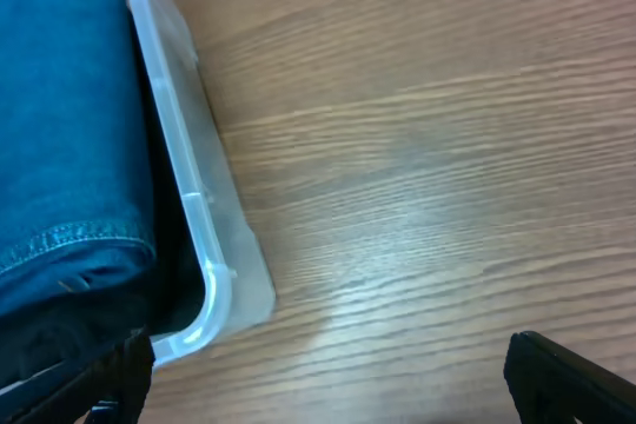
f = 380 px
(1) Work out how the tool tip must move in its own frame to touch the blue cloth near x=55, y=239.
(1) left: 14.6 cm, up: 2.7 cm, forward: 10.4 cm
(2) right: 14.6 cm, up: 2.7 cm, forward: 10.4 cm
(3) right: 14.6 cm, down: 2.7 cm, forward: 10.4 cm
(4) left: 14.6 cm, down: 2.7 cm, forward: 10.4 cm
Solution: 4
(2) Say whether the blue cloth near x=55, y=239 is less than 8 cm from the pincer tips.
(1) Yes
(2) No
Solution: 2
